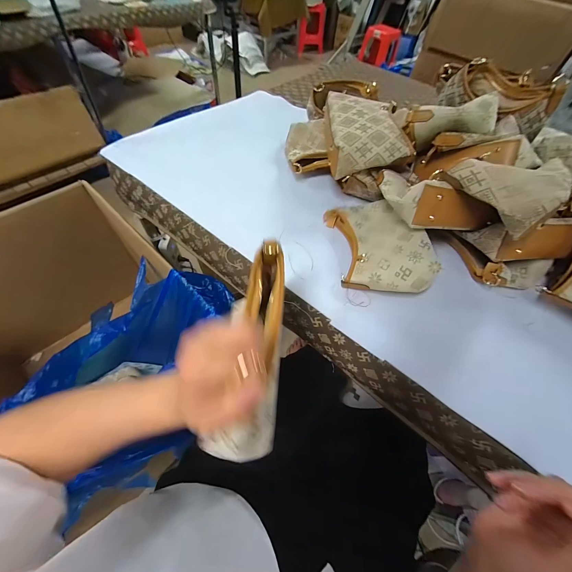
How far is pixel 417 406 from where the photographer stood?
1.264 feet

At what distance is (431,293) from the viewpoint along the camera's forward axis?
0.461 metres

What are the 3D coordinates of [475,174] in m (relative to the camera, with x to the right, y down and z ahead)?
(0.281, -0.165, 0.377)

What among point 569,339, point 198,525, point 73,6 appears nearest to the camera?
point 198,525

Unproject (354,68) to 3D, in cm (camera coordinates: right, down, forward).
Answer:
(29.5, -94.5, 110.2)

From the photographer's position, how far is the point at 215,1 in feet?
5.423

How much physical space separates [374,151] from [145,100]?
2.194 metres

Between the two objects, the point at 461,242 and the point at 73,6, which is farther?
the point at 73,6

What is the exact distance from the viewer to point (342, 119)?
0.507m

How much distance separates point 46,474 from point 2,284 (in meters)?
1.022

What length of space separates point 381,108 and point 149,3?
157.2 centimetres

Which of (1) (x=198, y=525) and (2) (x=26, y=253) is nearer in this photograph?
(1) (x=198, y=525)

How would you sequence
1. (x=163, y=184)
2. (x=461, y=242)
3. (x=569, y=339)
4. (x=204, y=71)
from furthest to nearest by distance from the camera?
(x=204, y=71), (x=163, y=184), (x=461, y=242), (x=569, y=339)

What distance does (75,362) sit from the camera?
84.2cm

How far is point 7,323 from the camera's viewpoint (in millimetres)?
926

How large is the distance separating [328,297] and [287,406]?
20.8 cm

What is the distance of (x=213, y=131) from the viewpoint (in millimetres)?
729

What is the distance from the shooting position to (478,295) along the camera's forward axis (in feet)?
1.533

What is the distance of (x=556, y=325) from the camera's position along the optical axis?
1.374ft

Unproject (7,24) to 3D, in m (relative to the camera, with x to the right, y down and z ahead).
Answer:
(-1.134, -1.067, 1.036)

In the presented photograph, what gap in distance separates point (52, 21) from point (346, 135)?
153.7 centimetres

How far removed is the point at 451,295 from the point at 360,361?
0.213 metres

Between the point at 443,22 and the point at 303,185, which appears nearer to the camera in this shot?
the point at 303,185
